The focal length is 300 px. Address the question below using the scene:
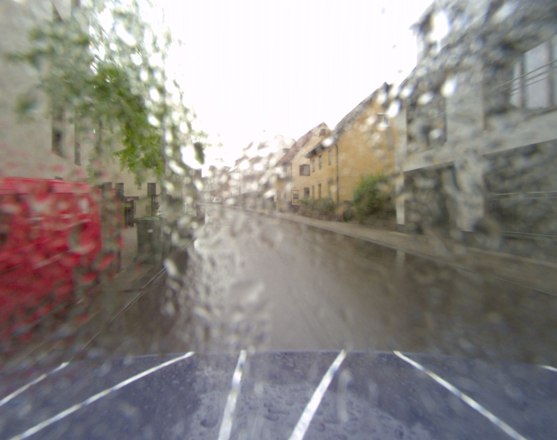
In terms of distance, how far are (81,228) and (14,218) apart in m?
1.15

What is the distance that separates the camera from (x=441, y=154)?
10651 millimetres

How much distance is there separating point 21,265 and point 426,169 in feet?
39.7

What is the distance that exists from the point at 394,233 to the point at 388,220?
99 cm

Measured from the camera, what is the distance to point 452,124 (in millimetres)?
10027

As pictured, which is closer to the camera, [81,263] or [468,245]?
[81,263]

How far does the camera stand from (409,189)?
12.9 m

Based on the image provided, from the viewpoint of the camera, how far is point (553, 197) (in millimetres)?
7429

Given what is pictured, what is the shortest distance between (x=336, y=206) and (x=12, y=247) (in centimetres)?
2050

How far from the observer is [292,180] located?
34.4 meters

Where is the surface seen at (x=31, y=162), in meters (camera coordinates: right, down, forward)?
(-8.13, -1.86, 8.83)

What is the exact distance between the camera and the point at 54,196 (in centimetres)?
339

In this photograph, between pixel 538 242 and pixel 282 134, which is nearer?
pixel 538 242

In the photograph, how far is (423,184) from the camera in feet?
41.5

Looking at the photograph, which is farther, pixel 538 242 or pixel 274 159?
pixel 274 159

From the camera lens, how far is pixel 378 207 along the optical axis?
618 inches

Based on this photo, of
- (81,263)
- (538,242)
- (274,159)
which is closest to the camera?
(81,263)

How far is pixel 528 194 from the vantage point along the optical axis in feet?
26.3

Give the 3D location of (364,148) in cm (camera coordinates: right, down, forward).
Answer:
(610, -526, 2219)

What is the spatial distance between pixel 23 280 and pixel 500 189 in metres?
10.5

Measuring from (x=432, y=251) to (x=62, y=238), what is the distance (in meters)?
9.63

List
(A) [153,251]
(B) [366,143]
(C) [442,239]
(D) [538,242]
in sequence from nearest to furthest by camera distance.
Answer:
1. (A) [153,251]
2. (D) [538,242]
3. (C) [442,239]
4. (B) [366,143]

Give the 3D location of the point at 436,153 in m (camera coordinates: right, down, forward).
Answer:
(5.43, -2.34, 10.97)
